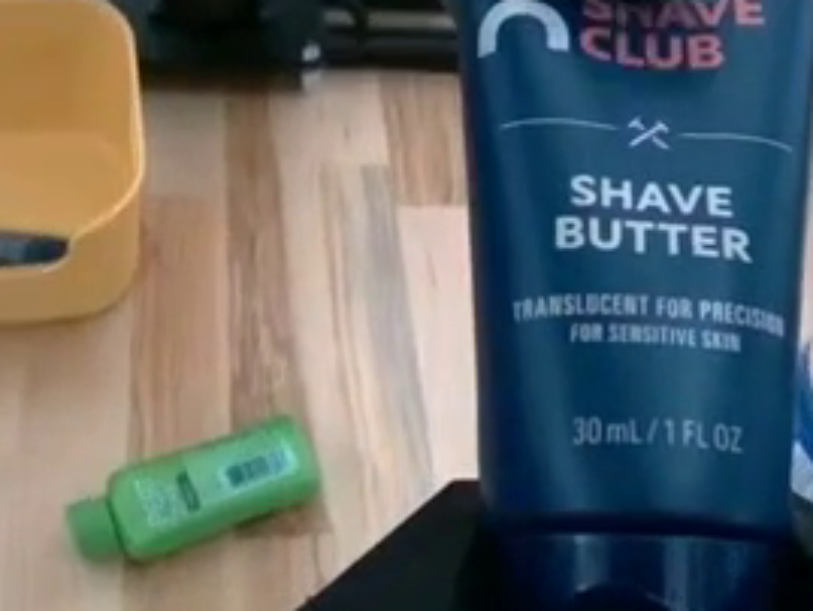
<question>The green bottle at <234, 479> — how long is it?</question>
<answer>about 9.6 centimetres</answer>
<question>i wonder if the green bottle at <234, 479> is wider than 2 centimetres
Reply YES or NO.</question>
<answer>YES</answer>
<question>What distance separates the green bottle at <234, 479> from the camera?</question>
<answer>about 40.0 centimetres</answer>
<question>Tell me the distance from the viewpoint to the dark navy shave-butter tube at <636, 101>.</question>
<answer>about 9.5 centimetres</answer>
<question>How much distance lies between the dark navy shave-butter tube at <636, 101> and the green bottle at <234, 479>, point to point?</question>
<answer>about 34.0 centimetres</answer>
